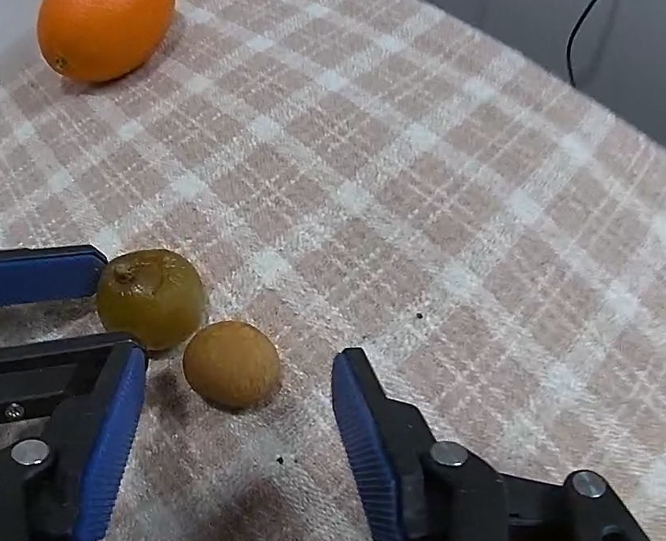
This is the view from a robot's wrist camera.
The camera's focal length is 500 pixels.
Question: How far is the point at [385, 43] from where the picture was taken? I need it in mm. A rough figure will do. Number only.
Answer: 215

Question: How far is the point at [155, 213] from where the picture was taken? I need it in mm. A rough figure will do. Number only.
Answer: 178

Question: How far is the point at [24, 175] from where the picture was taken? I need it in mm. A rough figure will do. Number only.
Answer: 195

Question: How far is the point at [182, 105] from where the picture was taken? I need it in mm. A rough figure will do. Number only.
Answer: 205

